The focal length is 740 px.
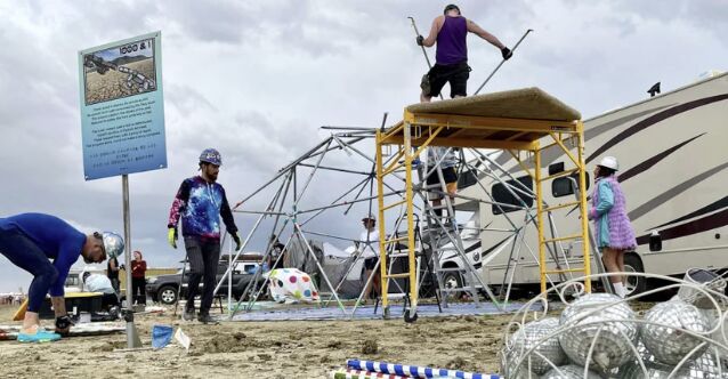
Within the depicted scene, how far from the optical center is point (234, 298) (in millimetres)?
17719

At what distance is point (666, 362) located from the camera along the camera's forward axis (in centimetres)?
189

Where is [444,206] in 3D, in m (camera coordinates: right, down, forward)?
(0.85, 0.17, 7.83)

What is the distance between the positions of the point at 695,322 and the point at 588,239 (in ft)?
18.3

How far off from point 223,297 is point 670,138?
12.4 metres

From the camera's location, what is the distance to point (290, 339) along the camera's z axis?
16.9ft

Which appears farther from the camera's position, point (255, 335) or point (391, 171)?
point (391, 171)

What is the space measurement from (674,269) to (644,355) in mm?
7903

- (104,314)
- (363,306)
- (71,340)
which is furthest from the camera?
(363,306)

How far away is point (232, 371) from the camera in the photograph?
362cm

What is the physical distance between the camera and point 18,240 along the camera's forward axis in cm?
585

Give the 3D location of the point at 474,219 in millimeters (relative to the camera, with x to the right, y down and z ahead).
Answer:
(2316, 636, 15625)

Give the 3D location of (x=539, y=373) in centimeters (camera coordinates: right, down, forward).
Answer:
(48, 51, 205)

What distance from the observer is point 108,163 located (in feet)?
17.3

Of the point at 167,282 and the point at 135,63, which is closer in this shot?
the point at 135,63

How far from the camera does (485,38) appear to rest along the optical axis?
7559 millimetres

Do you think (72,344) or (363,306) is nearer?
(72,344)

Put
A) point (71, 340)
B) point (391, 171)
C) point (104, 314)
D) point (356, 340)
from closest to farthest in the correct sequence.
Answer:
point (356, 340)
point (71, 340)
point (391, 171)
point (104, 314)

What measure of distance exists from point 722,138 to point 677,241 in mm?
1420

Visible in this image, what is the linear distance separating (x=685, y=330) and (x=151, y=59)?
166 inches

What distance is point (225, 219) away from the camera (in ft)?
25.5

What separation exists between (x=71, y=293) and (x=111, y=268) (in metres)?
7.62

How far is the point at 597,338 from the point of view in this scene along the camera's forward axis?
185cm
